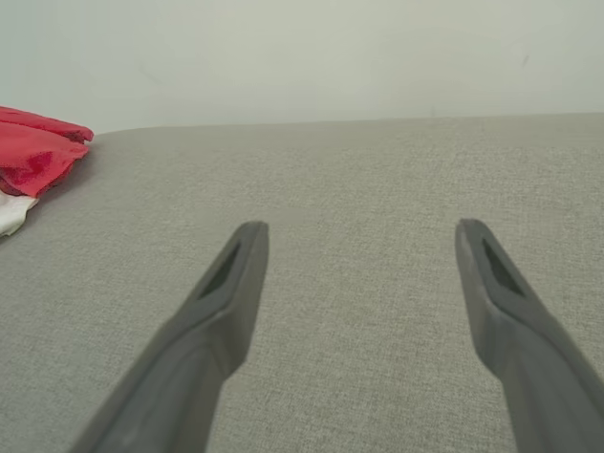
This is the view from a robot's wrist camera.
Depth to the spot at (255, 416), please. Somewhere near 23.1 cm.
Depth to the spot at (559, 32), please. Somewhere near 45.5 cm.
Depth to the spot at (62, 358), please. Somewhere near 30.4 cm.
